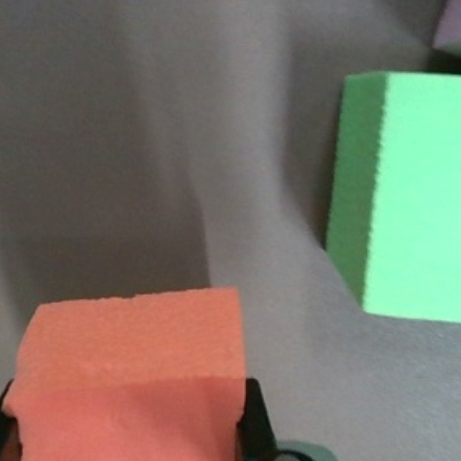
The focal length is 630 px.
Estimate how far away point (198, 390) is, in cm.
13.4
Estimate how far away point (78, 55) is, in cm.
21.6
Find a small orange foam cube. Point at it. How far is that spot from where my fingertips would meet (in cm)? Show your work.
Where the fingertips would meet: pixel (133, 408), depth ≈ 16.4 cm
Small orange foam cube: pixel (128, 413), depth ≈ 13.5 cm
Forward = object depth − fingertip depth = 13.5 − 16.4 = -2.9 cm
Right of the fingertips ≈ 0.1 cm
Down from the fingertips ≈ -1.0 cm
Straight-line distance = √(forward² + right² + down²) = √((-2.9)² + 0.1² + (-1.0)²) = 3.1 cm
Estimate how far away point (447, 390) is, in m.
0.214
